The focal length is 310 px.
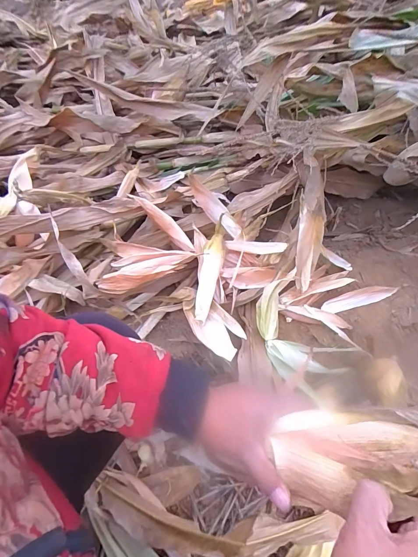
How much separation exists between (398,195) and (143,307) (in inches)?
37.23

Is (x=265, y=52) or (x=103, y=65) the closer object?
(x=265, y=52)

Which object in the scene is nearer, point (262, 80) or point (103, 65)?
point (262, 80)

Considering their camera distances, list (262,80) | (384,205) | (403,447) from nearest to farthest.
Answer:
(403,447), (262,80), (384,205)

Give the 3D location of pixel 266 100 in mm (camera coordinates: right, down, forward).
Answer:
(157, -484, 846)

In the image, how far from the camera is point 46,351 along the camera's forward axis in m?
0.28

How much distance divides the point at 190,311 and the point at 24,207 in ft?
1.81

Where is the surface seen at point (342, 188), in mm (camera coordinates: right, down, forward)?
(429, -288, 996)

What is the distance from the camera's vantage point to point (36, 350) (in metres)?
0.28

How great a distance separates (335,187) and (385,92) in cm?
36.8

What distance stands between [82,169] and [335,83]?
803 millimetres

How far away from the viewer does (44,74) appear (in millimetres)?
1063

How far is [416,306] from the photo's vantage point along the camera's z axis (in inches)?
30.12

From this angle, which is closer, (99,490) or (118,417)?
(118,417)

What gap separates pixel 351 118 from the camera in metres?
0.67

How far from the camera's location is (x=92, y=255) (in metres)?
0.90

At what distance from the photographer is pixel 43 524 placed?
223mm

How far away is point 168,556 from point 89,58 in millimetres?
1389

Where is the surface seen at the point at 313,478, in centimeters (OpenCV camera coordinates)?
(9.0, 17.2, 26.8)

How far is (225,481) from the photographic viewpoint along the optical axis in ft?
2.07

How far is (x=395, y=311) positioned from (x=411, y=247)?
10.48 inches

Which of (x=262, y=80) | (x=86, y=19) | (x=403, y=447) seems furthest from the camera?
(x=86, y=19)

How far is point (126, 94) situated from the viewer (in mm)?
997
